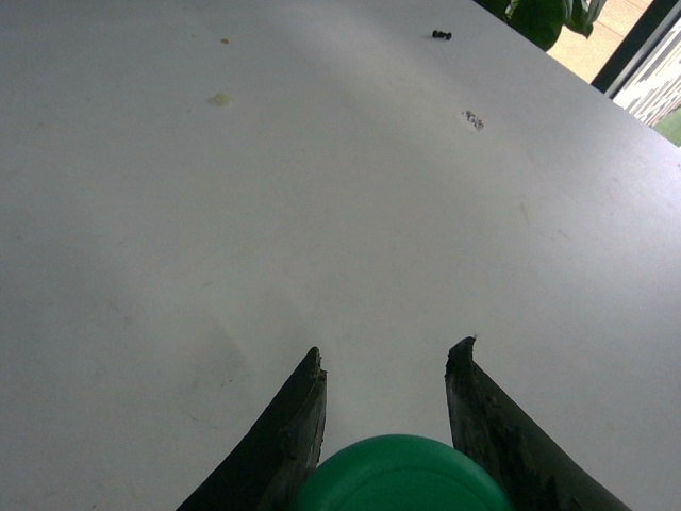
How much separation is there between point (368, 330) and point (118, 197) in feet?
0.374

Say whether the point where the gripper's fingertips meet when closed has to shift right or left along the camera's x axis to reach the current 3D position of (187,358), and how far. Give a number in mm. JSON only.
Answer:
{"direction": "left", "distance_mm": 62}

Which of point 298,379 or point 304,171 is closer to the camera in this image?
point 298,379

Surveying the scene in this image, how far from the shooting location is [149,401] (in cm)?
12.8

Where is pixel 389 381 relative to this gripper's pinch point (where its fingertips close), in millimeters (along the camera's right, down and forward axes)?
(6, 21, 52)

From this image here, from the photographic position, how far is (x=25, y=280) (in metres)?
0.142

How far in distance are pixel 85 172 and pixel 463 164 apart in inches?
7.49

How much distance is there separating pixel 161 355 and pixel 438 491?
0.103 metres

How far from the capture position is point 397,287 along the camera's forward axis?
179 millimetres

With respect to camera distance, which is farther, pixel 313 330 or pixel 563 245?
pixel 563 245

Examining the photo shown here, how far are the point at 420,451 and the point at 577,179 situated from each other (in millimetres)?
250

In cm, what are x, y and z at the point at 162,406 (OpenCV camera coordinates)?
(-5.7, 4.4, 12.8)

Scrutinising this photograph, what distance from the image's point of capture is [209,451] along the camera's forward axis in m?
0.125

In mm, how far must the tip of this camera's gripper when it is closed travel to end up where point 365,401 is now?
52

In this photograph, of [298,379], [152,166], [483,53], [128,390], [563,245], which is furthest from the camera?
[483,53]

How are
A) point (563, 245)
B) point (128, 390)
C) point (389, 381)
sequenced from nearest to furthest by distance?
point (128, 390)
point (389, 381)
point (563, 245)

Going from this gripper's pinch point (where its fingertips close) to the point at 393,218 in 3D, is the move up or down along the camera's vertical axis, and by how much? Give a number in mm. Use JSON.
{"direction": "up", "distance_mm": 43}

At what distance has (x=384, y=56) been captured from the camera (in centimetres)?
29.8

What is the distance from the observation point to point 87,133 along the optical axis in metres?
0.189

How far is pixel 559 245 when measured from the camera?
22.3 cm

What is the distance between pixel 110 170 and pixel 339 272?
106 millimetres

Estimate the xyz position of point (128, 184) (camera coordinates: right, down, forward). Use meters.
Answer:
(-0.092, -0.032, 0.177)

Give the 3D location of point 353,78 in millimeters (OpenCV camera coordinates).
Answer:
(3, -118, 272)

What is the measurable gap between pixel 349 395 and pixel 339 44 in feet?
0.810

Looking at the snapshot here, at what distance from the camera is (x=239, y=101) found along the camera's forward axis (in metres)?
0.228

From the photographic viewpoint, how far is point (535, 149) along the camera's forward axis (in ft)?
0.901

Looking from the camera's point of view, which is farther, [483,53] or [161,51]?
[483,53]
